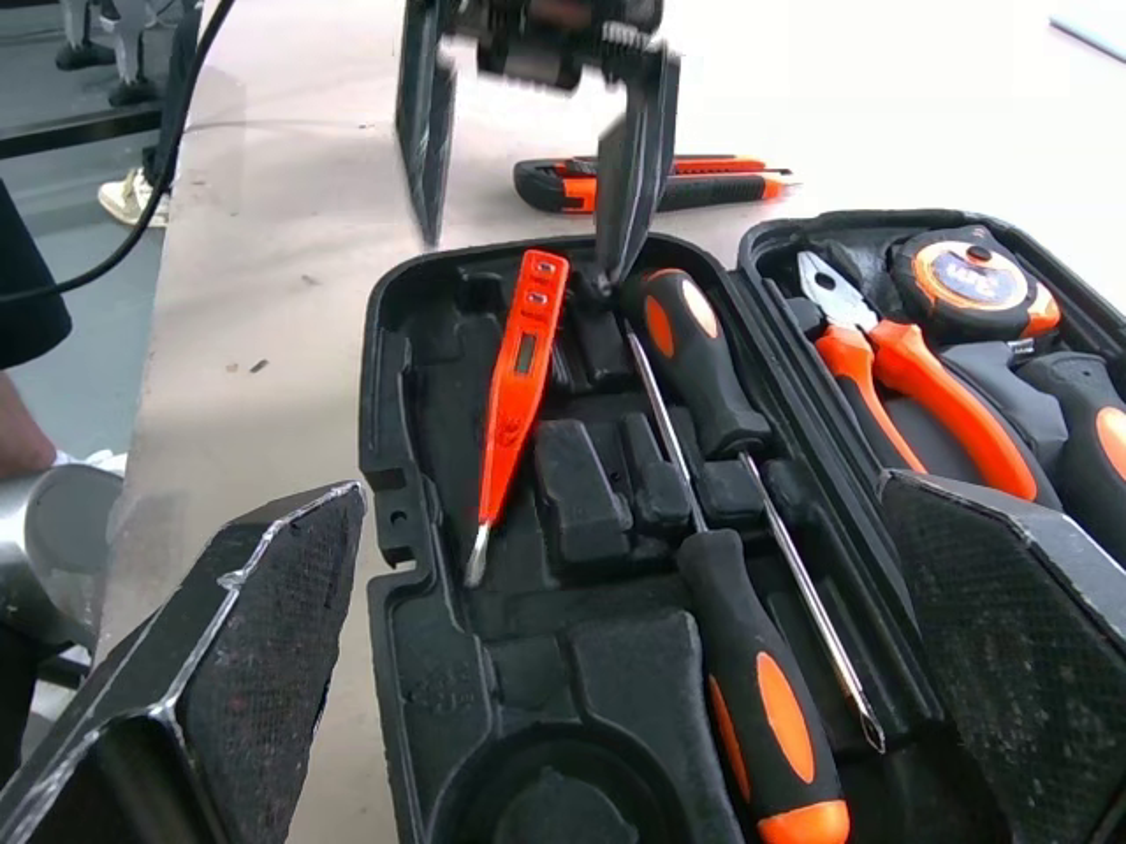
will need to grip the tape measure, how wide is it
Answer in inches. A rough figure will do. 2 in
